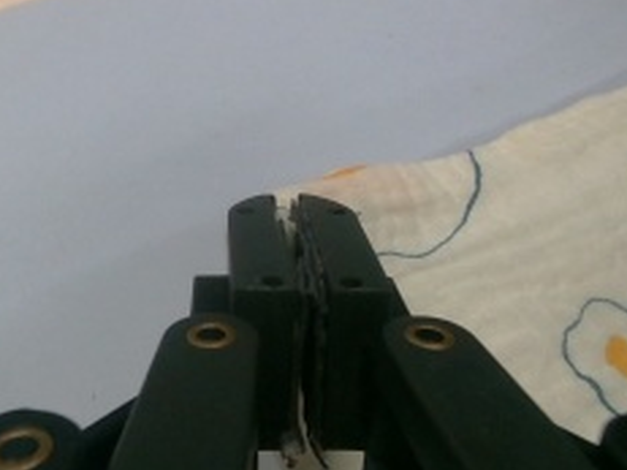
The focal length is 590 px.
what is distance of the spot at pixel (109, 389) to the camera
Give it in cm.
13.3 cm
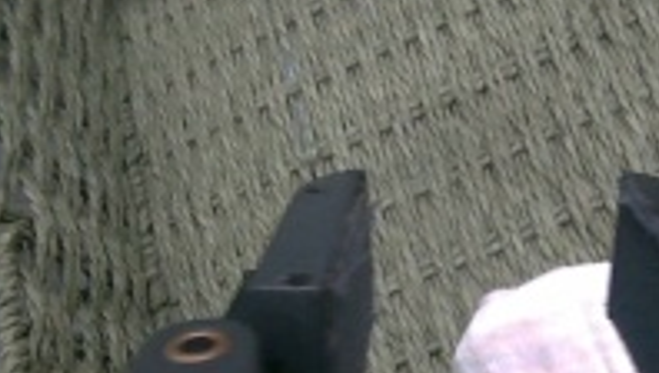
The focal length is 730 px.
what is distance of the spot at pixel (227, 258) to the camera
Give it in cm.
22.9 cm
